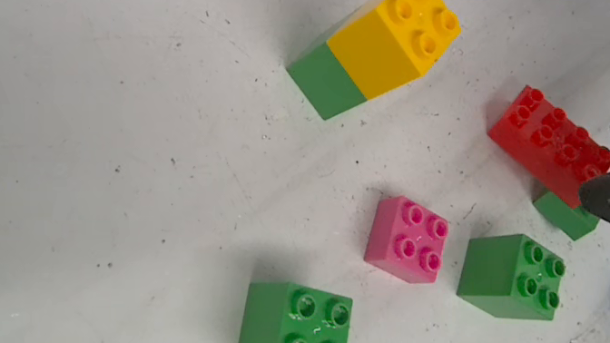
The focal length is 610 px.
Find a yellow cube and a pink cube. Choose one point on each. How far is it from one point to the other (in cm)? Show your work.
Yellow cube: pixel (404, 28), depth ≈ 23.9 cm
Pink cube: pixel (410, 232), depth ≈ 29.8 cm
Offset in the image plane ≈ 8.3 cm
Depth offset = 29.8 - 23.9 = 5.9 cm
Total distance = √(offset in the image plane² + depth offset²) = √(8.3² + 5.9²) = 10.2 cm
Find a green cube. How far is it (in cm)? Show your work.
Position in the image: (295, 319)
Opposite edges: (243, 317), (346, 339)
Span in the image = √((346 - 243)² + (339 - 317)²) = 105 px
Physical span ≈ 4.4 cm
Distance = focal length · physical span / span in the image = 610 · 4.4 / 105 = 25.6 cm
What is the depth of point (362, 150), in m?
0.315
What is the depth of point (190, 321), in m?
0.258
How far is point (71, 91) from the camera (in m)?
0.249
